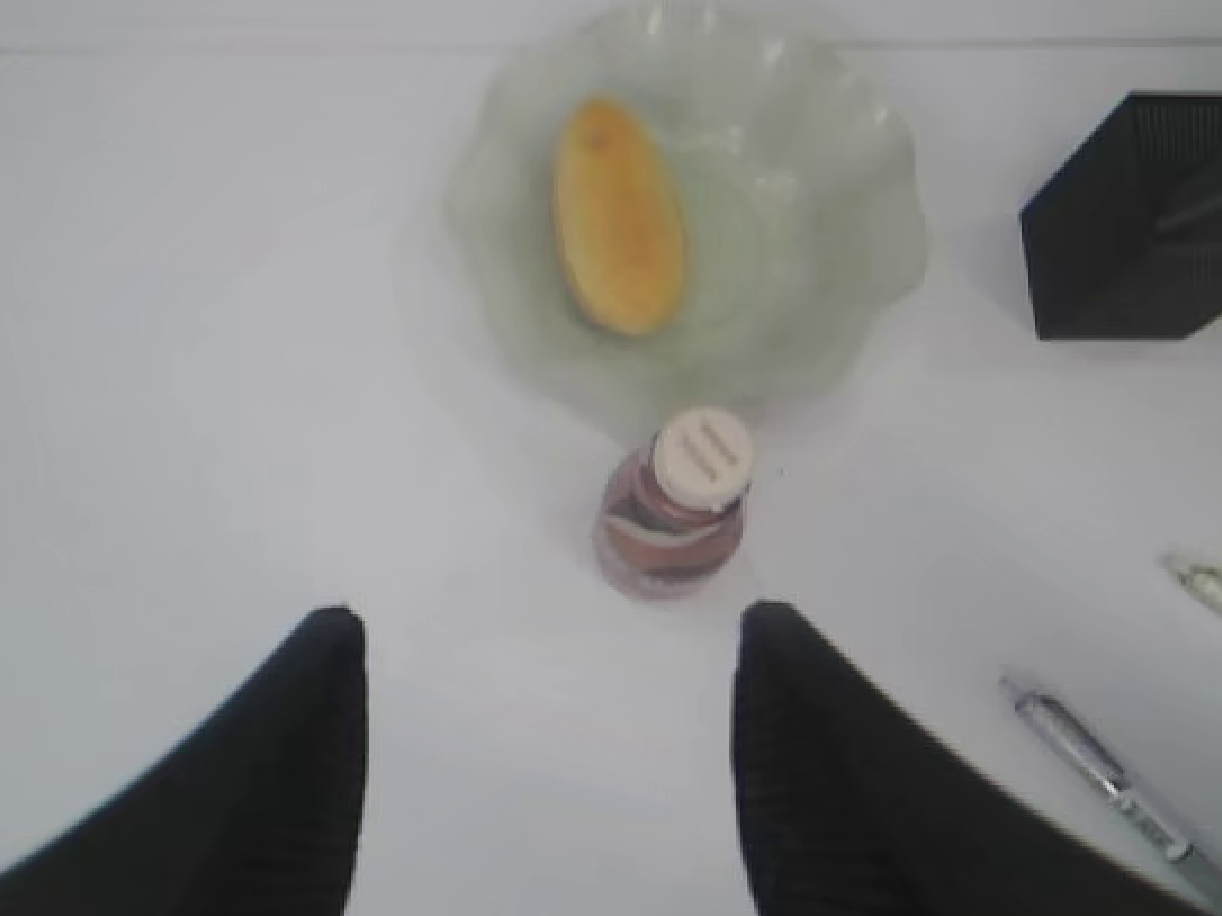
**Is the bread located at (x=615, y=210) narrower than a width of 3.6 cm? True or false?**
False

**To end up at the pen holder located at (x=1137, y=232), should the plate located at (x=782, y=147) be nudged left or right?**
right

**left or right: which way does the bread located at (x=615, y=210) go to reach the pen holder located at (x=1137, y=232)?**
right

